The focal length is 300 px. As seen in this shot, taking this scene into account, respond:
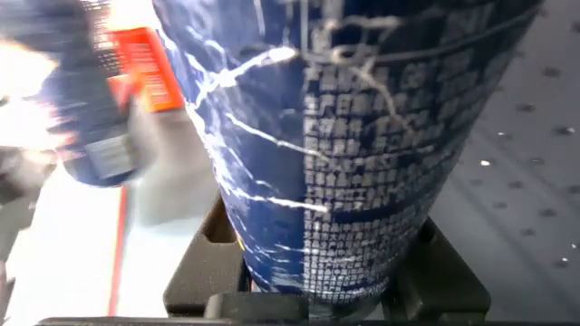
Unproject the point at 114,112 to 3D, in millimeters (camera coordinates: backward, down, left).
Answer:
(-187, -30, 108)

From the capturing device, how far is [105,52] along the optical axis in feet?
0.54

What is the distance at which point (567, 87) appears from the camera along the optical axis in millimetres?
167

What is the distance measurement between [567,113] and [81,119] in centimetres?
28.6

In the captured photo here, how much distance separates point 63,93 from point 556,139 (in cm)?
28.9

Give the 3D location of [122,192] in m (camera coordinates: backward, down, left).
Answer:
(-0.302, 0.032, 0.167)

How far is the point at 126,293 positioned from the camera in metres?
0.23

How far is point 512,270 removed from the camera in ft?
0.71

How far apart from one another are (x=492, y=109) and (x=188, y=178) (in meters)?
0.27

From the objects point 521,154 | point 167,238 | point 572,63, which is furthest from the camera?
point 167,238

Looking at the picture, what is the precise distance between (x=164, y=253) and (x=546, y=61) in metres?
0.30

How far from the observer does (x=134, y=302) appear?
8.82 inches

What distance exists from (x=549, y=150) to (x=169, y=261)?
0.28 metres

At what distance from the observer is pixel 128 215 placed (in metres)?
0.28

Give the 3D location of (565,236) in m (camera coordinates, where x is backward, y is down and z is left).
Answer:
(-0.191, 0.050, -0.181)

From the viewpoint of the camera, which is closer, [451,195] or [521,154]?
[521,154]

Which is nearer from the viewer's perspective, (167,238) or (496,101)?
(496,101)

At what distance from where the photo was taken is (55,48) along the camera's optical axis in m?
0.15

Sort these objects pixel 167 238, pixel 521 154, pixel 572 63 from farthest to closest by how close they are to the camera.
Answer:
pixel 167 238 → pixel 521 154 → pixel 572 63

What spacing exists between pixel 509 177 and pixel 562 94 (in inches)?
2.57

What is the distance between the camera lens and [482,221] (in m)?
0.24

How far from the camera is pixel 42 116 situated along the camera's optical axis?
16.9 centimetres

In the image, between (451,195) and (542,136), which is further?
(451,195)
